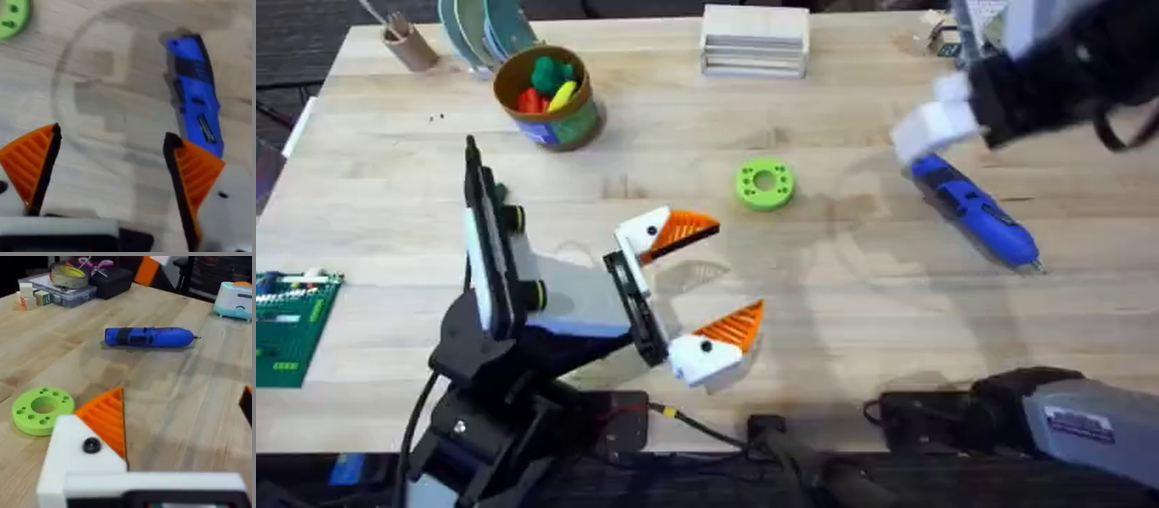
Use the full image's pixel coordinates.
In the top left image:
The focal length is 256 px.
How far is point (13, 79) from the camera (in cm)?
36.3
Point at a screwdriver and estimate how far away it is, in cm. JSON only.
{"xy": [194, 94], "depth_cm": 33.7}
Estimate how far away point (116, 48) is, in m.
0.352
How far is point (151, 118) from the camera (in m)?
0.386
